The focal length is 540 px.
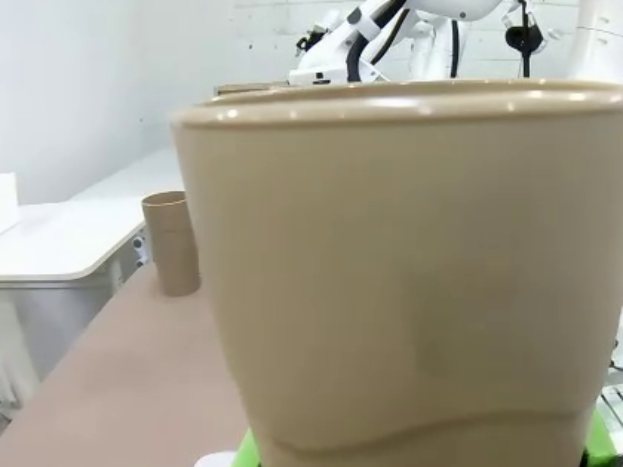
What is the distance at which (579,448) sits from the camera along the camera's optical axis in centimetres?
8.8

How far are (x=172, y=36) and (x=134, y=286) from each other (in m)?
2.759

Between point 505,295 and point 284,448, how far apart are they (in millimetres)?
47

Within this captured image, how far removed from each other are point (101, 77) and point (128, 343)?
235.0 cm

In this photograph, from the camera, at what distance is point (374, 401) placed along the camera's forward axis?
2.93 inches

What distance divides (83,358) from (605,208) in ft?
2.442

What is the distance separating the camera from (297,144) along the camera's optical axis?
0.206ft

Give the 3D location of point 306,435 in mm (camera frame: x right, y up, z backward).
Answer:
(-1, -32, -82)

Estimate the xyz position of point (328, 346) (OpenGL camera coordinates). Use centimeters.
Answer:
(0.2, -1.5, -7.3)

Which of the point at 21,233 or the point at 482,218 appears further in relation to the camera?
the point at 21,233

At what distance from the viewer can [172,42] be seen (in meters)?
3.261

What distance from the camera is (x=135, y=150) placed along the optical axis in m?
3.174

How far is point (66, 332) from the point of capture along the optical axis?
2.200 meters

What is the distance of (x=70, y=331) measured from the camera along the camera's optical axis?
7.273 ft

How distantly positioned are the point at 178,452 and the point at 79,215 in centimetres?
110.8

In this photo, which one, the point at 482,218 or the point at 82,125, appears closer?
the point at 482,218

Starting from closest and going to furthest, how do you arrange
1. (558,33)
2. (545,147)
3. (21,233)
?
(545,147) < (21,233) < (558,33)

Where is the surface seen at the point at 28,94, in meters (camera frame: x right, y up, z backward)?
(-1.182, 0.570, -1.976)

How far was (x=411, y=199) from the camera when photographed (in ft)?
0.204

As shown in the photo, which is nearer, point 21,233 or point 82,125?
point 21,233

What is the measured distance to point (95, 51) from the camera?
2.589 m

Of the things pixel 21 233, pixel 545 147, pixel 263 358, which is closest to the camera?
pixel 545 147

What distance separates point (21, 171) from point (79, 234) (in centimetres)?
94.3
